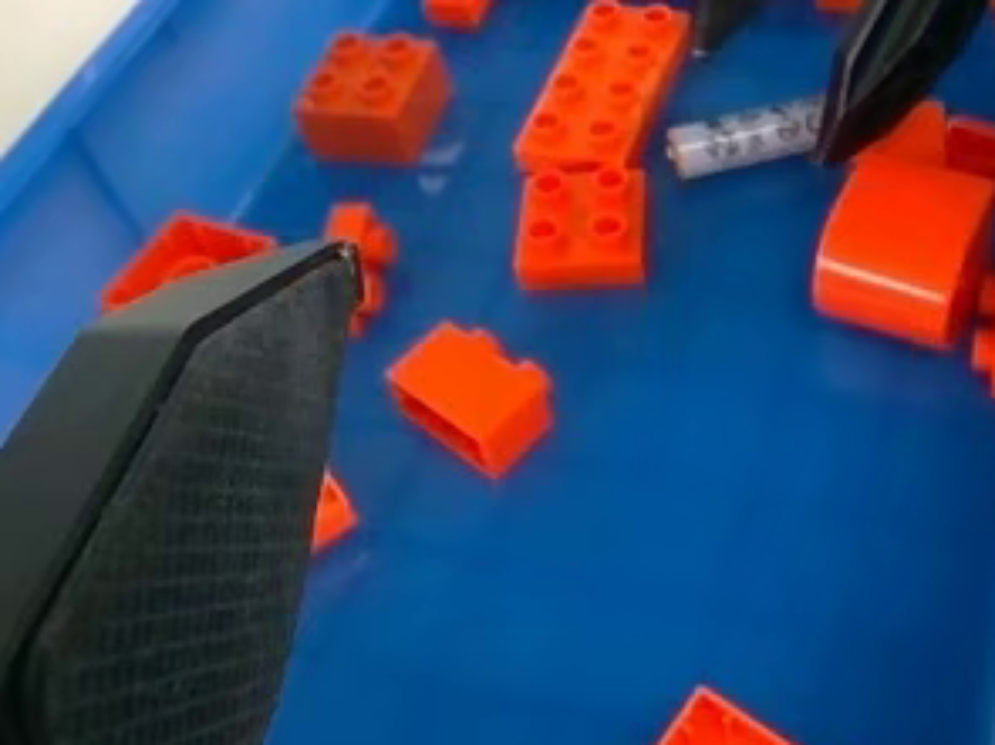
Input: For my lab report, what is the width of the orange brick at pixel x=376, y=96?
Output: 37 mm
